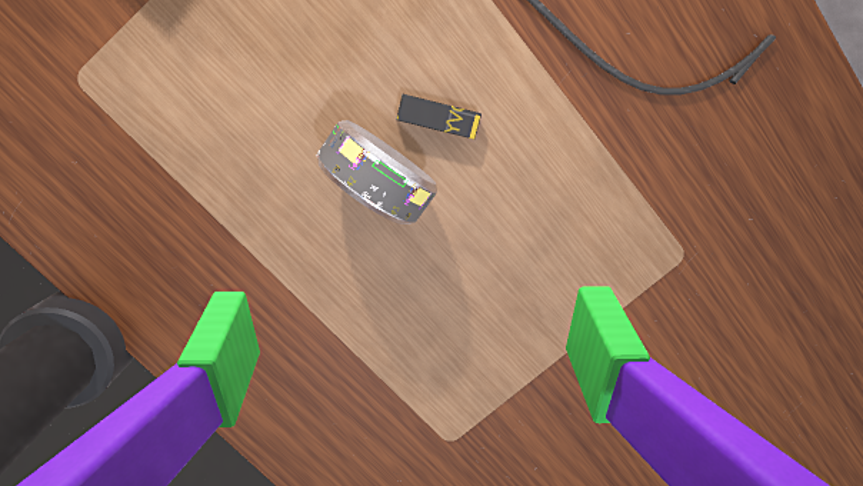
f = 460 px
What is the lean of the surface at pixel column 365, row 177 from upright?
79°.

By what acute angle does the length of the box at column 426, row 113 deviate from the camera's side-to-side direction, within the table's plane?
15°.

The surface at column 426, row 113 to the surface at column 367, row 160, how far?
8 cm.

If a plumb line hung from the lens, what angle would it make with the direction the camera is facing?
19°.

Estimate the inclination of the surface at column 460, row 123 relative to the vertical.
90°.

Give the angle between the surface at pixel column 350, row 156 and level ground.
33°.

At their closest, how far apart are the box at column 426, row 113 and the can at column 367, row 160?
2 cm.

